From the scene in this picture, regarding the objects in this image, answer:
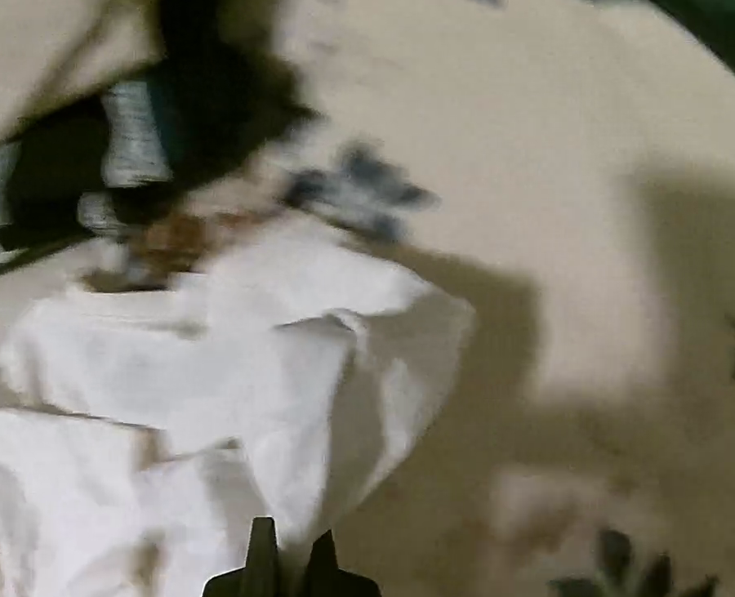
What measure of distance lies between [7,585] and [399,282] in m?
0.36

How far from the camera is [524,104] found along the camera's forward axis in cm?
21.9

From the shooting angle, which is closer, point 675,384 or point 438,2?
point 675,384

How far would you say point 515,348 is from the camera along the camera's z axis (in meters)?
0.20

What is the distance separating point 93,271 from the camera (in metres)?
0.28

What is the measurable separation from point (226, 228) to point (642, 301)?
0.20 metres

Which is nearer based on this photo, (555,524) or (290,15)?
(555,524)

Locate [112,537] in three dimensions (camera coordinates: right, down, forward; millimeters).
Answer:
(-143, 132, 234)

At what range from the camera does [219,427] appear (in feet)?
0.76

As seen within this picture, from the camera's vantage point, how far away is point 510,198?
0.699ft

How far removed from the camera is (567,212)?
0.20 metres

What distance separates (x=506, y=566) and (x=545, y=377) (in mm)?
78

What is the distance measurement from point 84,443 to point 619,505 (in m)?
0.28

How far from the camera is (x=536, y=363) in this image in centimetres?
19.6

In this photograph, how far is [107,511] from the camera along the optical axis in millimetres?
239

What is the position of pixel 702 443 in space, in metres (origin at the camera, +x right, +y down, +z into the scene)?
(0.140, 0.048, 0.166)

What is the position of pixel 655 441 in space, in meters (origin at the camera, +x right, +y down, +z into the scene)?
(0.119, 0.049, 0.173)

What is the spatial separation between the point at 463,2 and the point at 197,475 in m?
0.29

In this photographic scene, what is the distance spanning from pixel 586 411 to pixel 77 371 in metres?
0.27

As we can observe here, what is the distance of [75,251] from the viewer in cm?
29.5
